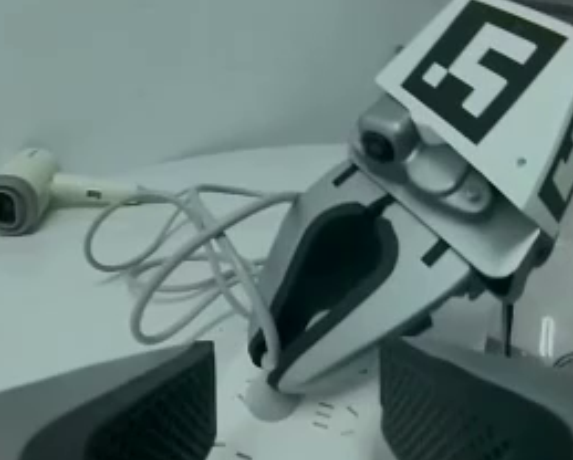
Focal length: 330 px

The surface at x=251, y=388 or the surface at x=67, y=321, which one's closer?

Going with the surface at x=251, y=388.

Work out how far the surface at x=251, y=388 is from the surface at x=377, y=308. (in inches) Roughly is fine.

4 inches or so.

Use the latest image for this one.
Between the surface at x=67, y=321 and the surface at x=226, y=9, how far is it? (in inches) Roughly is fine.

Close to 22 inches.

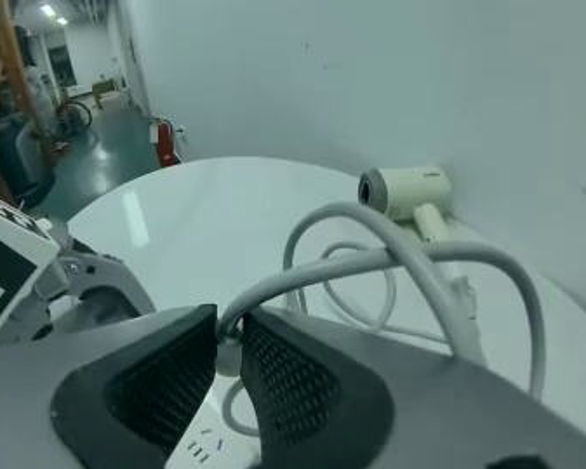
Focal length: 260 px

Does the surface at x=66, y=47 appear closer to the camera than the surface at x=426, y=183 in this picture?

no

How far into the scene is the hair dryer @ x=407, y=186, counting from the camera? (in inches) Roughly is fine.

That's 14 inches.

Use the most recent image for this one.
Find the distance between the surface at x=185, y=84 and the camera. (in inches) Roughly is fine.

About 45 inches from the camera.

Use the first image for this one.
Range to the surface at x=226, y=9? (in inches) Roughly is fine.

21 inches or so.

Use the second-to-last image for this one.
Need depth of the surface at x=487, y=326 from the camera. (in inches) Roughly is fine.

Roughly 10 inches.

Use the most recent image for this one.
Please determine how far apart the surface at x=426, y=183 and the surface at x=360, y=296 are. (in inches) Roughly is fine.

About 7 inches, straight-line.

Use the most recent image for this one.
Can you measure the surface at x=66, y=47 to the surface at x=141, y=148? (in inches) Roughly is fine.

Roughly 90 inches in a straight line.

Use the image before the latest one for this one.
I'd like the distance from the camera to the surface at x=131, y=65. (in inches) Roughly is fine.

About 18 inches.

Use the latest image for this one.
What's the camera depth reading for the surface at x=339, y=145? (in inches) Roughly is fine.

Depth: 20 inches.

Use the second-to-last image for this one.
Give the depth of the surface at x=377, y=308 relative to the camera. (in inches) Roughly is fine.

It's 5 inches away.

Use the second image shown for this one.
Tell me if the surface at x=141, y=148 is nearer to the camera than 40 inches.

no

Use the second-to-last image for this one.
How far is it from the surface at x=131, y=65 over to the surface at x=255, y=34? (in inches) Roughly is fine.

Looks like 11 inches.

